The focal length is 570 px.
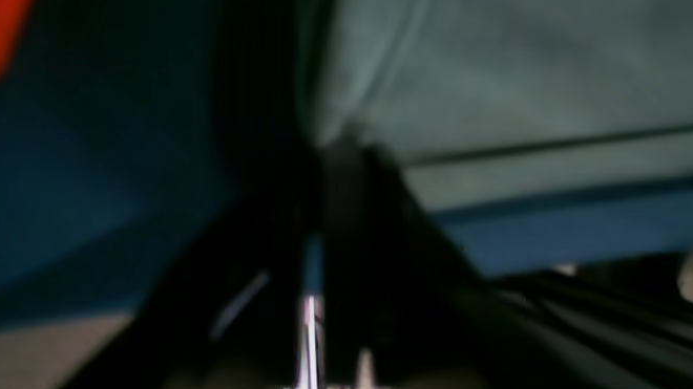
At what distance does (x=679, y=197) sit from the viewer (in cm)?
17.6

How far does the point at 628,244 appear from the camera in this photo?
173mm

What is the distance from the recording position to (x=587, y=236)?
16.3 cm

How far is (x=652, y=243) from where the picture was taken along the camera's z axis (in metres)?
0.177

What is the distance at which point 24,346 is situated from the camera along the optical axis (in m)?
0.766

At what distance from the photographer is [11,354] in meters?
0.760

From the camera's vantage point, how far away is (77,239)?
109 mm

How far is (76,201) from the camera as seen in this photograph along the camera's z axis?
0.108m

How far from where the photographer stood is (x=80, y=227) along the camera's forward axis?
109 millimetres
